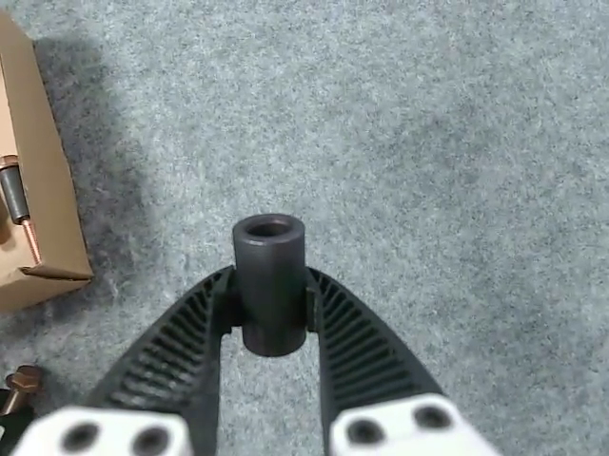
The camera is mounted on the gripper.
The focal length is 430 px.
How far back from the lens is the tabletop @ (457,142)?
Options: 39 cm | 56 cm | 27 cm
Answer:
27 cm
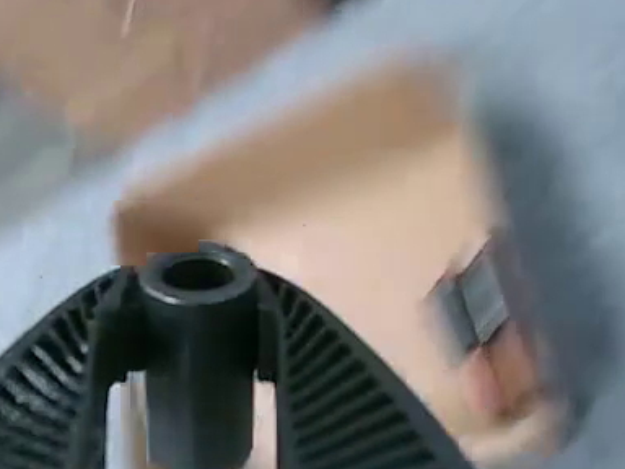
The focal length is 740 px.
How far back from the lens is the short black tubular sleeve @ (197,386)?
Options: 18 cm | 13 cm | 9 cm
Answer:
13 cm
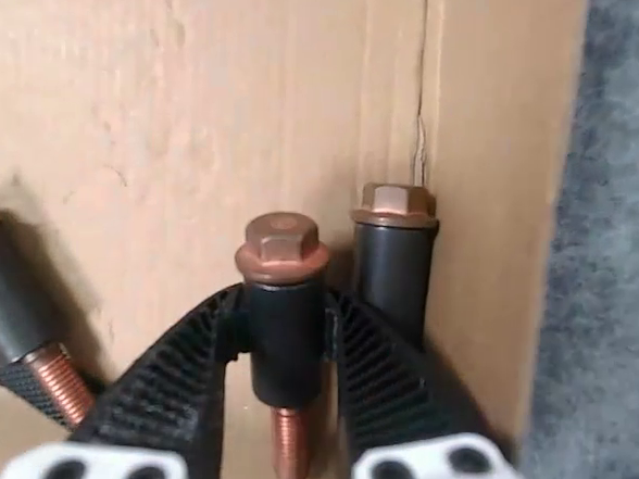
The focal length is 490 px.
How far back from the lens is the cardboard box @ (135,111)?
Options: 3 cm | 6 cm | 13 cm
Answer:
13 cm
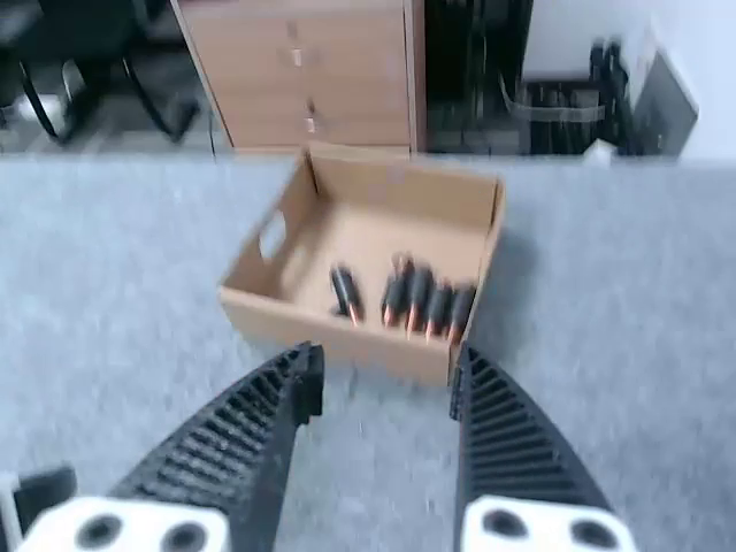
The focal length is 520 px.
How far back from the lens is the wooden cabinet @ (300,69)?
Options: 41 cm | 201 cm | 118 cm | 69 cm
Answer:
118 cm
